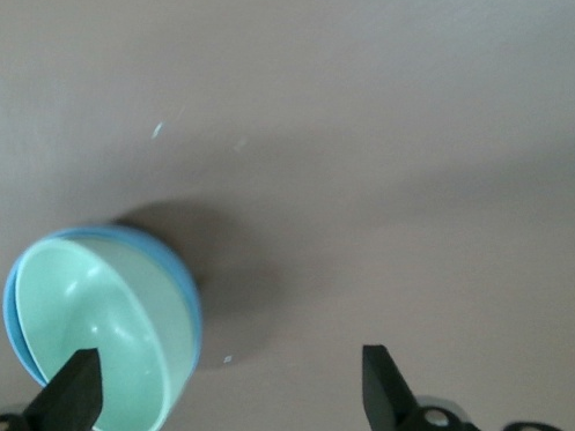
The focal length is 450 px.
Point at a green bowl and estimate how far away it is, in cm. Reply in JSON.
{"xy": [88, 294], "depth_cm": 32.2}
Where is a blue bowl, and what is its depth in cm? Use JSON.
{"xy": [141, 242], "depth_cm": 29.8}
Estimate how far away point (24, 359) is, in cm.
30.5
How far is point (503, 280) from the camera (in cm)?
30.0
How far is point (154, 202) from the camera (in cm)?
32.2
